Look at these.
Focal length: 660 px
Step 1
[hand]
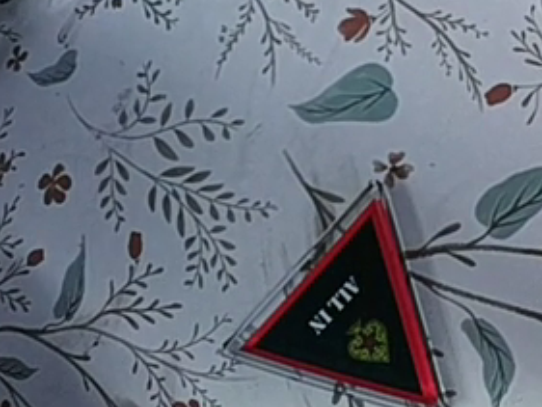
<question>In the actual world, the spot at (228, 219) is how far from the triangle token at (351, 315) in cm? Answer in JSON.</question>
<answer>{"result_cm": 5.3}</answer>
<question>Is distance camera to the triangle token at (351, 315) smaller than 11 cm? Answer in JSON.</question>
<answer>{"result": false}</answer>
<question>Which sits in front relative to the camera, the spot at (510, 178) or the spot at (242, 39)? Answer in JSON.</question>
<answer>{"result": "spot at (510, 178)"}</answer>
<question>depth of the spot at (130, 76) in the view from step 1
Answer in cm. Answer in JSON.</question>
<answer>{"result_cm": 24.1}</answer>
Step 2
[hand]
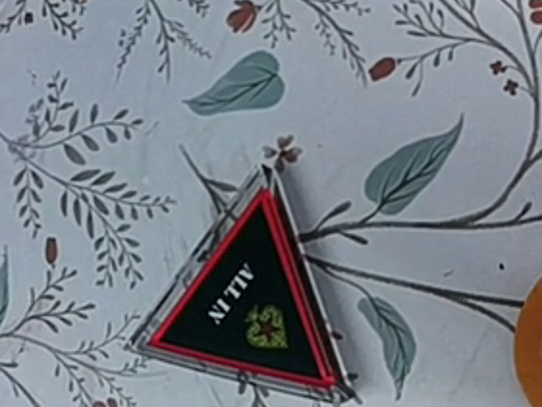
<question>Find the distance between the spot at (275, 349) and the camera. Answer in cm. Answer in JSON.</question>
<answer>{"result_cm": 17.8}</answer>
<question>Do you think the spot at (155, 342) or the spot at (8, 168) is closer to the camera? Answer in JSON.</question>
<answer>{"result": "spot at (155, 342)"}</answer>
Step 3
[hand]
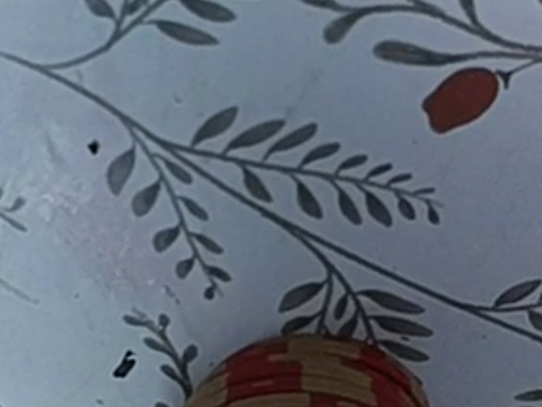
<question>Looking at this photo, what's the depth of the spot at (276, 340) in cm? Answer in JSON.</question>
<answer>{"result_cm": 9.8}</answer>
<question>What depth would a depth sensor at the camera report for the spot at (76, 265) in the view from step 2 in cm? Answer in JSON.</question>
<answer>{"result_cm": 21.8}</answer>
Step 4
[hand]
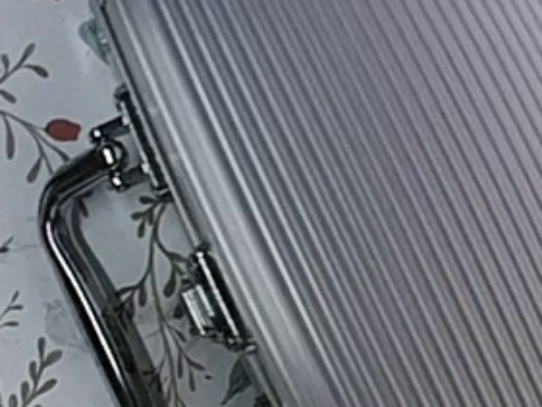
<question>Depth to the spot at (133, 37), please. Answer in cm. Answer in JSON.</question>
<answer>{"result_cm": 14.8}</answer>
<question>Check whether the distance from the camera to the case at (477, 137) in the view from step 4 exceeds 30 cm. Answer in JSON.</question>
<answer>{"result": false}</answer>
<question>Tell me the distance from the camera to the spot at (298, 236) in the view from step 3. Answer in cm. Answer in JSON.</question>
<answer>{"result_cm": 9.4}</answer>
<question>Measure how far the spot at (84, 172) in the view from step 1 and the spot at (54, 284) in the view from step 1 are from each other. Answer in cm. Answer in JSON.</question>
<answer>{"result_cm": 4.4}</answer>
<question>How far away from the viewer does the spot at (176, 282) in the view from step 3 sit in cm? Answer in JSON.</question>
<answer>{"result_cm": 9.7}</answer>
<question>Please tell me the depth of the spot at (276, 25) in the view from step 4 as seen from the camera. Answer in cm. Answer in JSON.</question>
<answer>{"result_cm": 15.6}</answer>
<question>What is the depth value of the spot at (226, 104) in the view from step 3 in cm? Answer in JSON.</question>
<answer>{"result_cm": 8.7}</answer>
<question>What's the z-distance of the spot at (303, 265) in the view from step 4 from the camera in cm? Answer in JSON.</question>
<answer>{"result_cm": 14.8}</answer>
